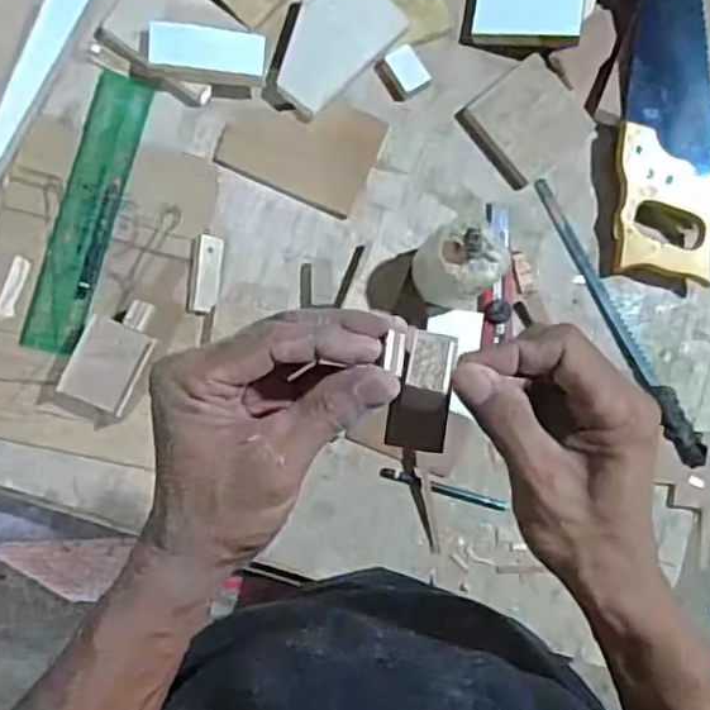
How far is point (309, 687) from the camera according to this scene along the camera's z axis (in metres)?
0.360

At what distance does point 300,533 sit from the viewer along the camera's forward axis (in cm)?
68.7

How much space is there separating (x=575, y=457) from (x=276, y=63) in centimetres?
54.1

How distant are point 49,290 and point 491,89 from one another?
0.443 m

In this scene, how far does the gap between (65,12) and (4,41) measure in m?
0.057

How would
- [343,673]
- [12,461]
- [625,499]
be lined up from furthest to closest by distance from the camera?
[12,461], [343,673], [625,499]

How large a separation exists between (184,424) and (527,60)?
582mm

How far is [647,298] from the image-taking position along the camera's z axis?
2.392ft

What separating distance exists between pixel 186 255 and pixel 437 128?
26.3 cm

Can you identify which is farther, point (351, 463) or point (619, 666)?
point (351, 463)

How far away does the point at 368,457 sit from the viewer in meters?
0.693

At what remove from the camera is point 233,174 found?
72.0cm

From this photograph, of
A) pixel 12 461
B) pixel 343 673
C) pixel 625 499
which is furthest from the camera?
pixel 12 461

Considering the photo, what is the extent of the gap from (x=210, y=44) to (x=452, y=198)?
24.9cm

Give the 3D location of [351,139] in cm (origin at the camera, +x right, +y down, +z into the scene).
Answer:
(0.0, -19.6, 72.6)

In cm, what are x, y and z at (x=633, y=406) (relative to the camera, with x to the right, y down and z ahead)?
(11.2, 2.1, 29.9)

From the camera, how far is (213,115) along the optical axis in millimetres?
721

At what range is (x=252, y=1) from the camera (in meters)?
0.732

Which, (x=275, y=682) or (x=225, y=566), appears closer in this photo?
(x=225, y=566)

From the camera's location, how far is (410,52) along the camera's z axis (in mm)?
725

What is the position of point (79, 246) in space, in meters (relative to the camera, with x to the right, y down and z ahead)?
(-0.233, -0.091, 0.696)

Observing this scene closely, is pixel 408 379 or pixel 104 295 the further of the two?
pixel 104 295

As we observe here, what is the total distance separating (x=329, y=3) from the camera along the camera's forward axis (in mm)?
715
